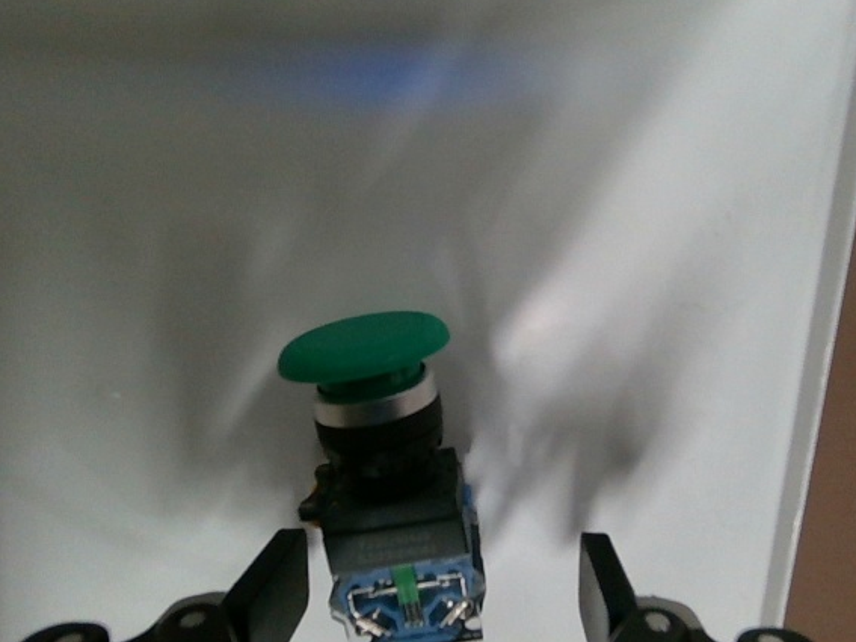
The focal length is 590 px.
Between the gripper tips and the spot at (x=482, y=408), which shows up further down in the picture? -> the gripper tips
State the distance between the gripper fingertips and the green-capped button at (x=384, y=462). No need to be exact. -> 0.05 m
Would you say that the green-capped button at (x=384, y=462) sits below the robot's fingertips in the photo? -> no
